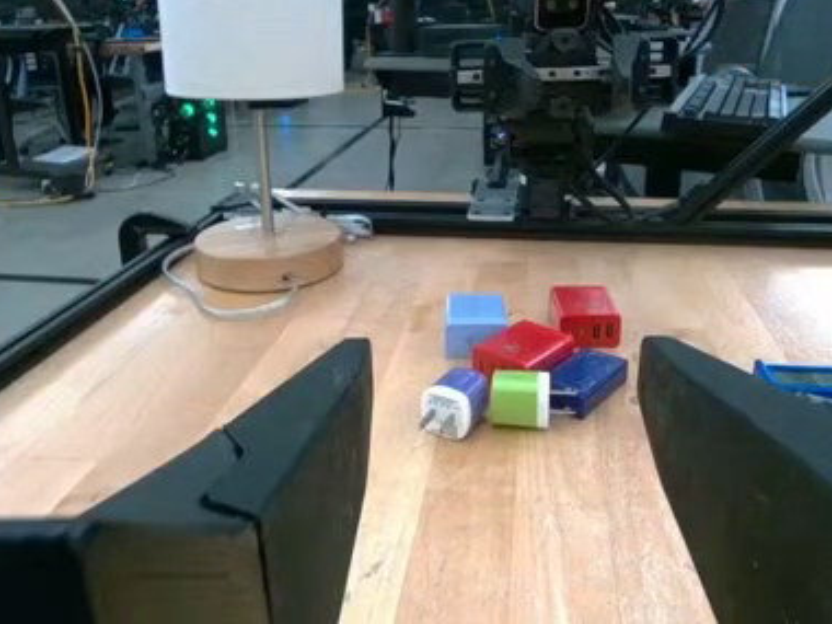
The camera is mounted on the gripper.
Q: What's the left-right separation from the fingertips to the red block @ <530, 349>?
A) right 2.0 inches B) left 2.0 inches
A: A
Q: is the gripper right of the red charger @ <585, 316>
A) Yes B) No
A: B
Q: How far apart are the jaw tips and the pale blue block @ <478, 314>?
A) 7.8 inches B) 11.2 inches C) 16.1 inches
A: C
Q: How far does the hand have to reach forward to get level with the red block @ <530, 349>?
A) 12.4 inches B) 8.1 inches C) 19.1 inches
A: A
